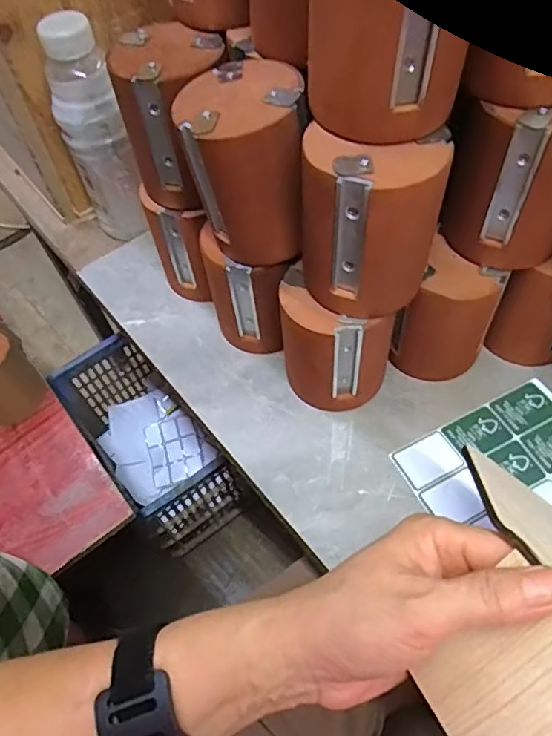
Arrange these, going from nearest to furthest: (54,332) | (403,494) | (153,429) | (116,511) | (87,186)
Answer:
1. (403,494)
2. (87,186)
3. (116,511)
4. (153,429)
5. (54,332)

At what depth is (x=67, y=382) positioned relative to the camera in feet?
3.322

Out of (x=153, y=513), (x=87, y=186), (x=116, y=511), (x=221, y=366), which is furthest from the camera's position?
(x=153, y=513)

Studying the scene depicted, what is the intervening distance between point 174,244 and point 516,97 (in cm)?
27.0

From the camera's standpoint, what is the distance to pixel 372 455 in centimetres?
40.1

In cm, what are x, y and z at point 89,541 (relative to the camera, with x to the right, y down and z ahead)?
(-22.1, 20.5, 64.3)

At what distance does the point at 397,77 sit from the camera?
255mm

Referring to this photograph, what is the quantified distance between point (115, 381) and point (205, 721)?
0.910m

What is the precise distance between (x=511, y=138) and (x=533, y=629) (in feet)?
0.800

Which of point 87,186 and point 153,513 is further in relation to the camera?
point 153,513

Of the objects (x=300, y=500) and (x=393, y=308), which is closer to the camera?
(x=393, y=308)

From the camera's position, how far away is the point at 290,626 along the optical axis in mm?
252

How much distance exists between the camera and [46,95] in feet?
1.586

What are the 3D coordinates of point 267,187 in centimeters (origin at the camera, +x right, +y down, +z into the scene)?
(-0.5, -10.8, 32.5)

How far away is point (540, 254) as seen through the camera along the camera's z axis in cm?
35.3

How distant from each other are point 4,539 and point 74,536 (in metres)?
0.089

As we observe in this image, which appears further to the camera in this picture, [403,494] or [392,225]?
[403,494]

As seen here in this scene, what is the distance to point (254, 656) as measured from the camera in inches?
9.87

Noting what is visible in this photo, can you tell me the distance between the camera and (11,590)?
1.716 ft

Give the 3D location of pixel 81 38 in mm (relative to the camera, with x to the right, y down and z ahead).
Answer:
(-150, -254, 420)

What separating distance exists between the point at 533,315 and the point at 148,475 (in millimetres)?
836

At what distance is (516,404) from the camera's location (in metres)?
0.415

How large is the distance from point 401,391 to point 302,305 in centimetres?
12.5
